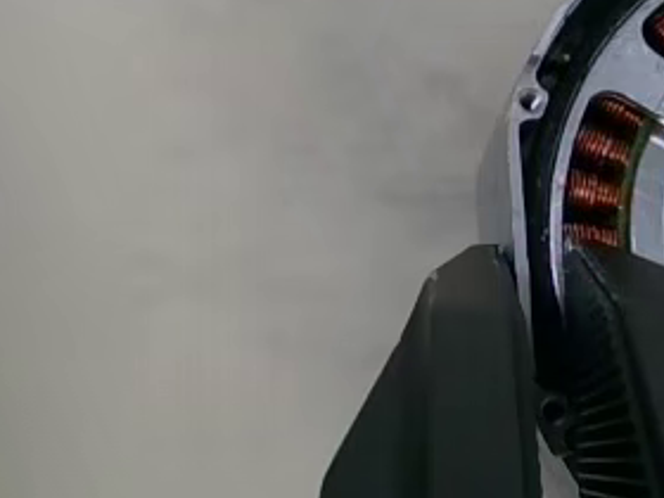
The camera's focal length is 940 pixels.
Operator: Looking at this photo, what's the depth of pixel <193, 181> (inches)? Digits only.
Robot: 5.2
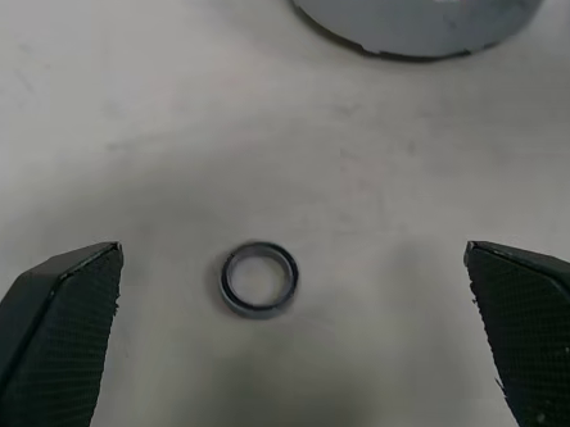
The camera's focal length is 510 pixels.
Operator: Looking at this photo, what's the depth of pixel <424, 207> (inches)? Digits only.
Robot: 5.4
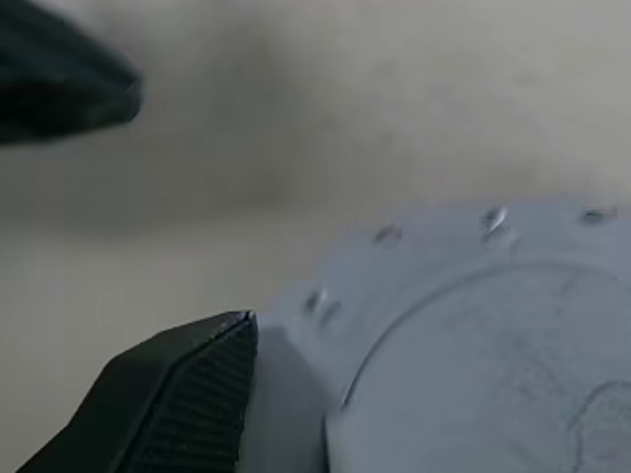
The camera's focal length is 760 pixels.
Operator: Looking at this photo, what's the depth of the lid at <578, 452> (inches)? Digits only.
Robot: 3.3
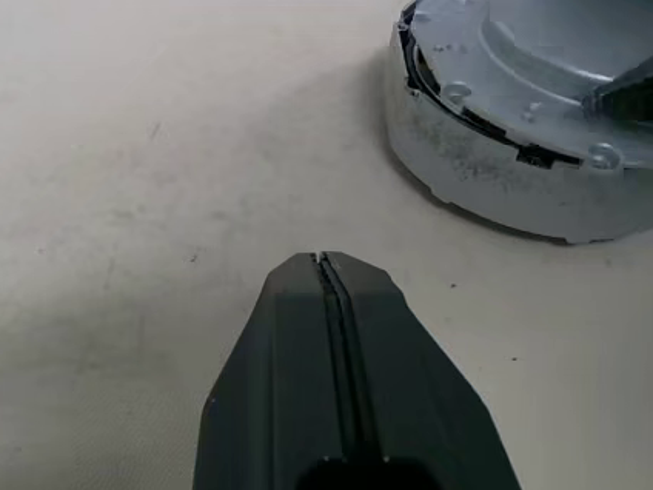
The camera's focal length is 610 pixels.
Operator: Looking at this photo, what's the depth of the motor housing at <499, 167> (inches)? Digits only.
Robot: 5.4
